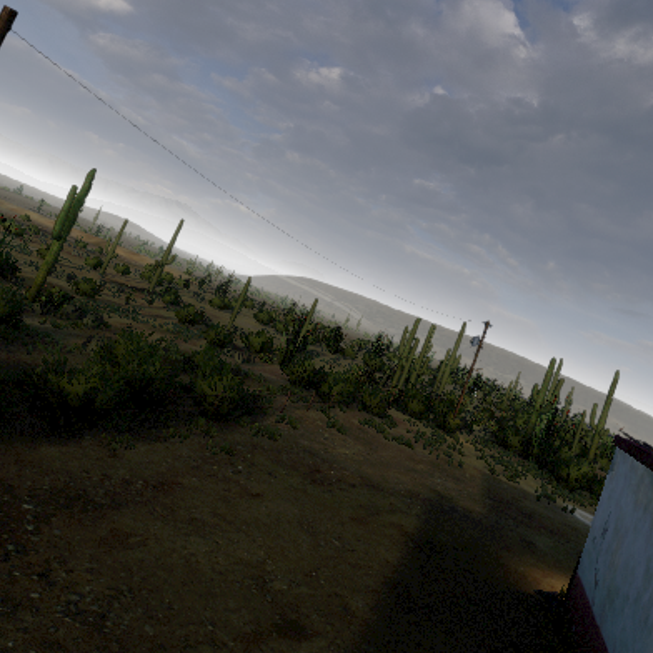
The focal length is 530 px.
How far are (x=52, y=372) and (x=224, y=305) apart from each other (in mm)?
62074

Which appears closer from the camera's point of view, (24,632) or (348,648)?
(24,632)

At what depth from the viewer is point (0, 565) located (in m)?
8.31

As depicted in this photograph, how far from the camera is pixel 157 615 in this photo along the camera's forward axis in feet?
27.2

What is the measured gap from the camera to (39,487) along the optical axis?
10.8 m

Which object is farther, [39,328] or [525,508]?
[39,328]

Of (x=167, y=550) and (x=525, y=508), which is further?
(x=525, y=508)

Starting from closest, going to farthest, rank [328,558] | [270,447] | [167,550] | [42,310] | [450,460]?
[167,550] < [328,558] < [270,447] < [450,460] < [42,310]

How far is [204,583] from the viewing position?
9.37m

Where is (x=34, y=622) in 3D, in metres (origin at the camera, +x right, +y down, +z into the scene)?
(-3.37, 3.40, 7.44)

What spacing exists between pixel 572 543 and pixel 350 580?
13343 mm

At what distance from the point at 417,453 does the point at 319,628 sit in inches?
709

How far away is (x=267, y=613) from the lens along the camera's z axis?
30.0 ft

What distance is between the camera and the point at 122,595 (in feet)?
27.6

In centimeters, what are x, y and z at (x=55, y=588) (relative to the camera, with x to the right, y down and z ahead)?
(-346, 335, 815)

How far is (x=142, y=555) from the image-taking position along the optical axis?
31.5 feet

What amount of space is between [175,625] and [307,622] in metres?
2.13

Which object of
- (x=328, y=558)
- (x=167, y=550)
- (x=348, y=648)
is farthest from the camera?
(x=328, y=558)

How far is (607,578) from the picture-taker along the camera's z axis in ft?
36.5

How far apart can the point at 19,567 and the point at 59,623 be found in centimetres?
134

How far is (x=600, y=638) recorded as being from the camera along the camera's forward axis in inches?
414

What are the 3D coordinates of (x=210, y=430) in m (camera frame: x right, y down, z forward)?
(-3.33, 2.98, 17.31)

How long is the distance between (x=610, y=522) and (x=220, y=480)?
9022 millimetres
